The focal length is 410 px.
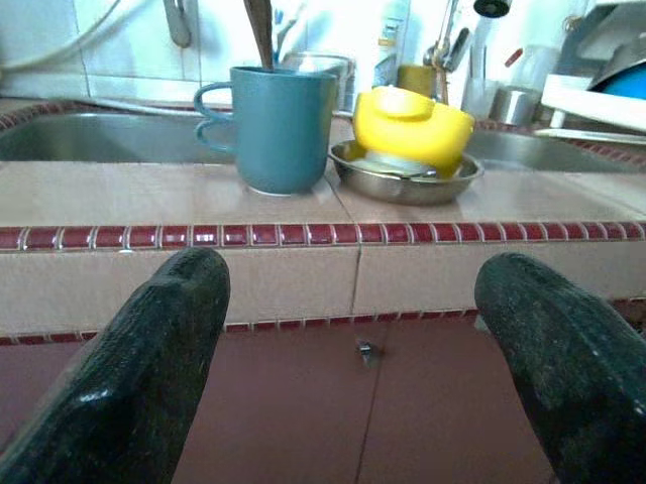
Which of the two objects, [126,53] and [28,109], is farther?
[126,53]

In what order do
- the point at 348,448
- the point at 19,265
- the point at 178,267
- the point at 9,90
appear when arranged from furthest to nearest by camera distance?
1. the point at 9,90
2. the point at 348,448
3. the point at 19,265
4. the point at 178,267

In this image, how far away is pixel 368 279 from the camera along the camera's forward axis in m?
0.31

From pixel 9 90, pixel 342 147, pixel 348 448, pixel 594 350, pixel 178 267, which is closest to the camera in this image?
pixel 594 350

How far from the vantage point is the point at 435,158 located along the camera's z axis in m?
0.34

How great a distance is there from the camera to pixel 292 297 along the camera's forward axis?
1.000 ft

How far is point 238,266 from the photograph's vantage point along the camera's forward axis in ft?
0.92

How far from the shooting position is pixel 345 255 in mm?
296

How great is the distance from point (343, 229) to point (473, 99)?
658 mm

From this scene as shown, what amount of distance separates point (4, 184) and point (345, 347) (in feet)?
1.10

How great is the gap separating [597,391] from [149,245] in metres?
0.26

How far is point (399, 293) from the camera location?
32.3 centimetres

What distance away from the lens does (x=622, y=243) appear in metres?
0.34

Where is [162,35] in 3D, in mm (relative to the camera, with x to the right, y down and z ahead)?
(-283, -358, 705)

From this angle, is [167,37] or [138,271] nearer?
[138,271]

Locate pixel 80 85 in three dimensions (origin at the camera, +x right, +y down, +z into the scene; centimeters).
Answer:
(-43.1, -27.4, 71.2)

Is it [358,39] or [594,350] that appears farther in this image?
[358,39]

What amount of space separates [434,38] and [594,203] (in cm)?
55.3

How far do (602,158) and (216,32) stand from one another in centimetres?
69.8

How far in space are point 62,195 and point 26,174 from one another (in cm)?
6.4

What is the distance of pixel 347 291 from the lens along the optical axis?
0.31 m

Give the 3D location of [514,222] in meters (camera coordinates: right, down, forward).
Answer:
(0.157, -0.015, 0.333)

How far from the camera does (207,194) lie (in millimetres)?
339
